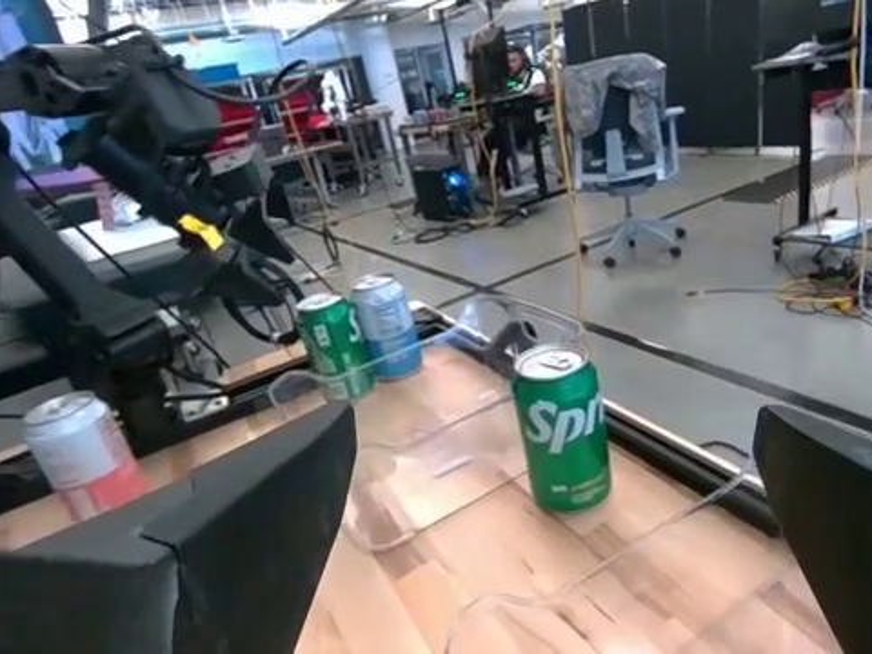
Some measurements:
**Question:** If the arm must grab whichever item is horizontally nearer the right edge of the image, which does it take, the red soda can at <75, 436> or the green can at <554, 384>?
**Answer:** the green can

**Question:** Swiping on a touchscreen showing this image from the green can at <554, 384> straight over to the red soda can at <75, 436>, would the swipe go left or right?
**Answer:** left

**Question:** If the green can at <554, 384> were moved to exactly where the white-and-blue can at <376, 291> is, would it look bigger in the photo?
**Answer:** no

